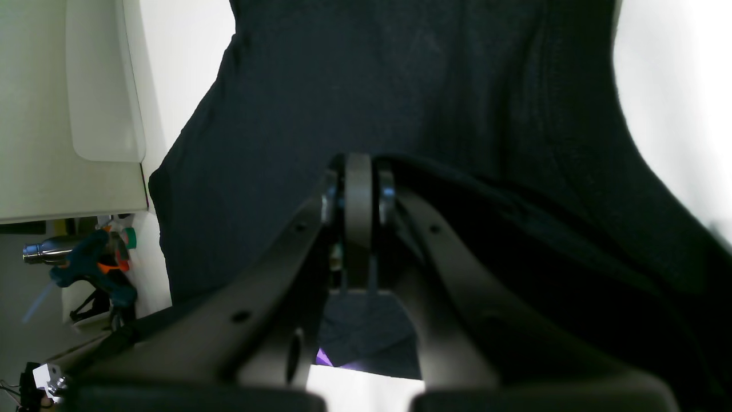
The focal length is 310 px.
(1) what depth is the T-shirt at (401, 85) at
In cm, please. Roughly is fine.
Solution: 21 centimetres
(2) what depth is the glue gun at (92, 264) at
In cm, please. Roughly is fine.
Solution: 79 centimetres
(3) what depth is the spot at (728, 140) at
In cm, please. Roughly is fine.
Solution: 10 centimetres
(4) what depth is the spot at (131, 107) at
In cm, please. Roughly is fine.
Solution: 64 centimetres
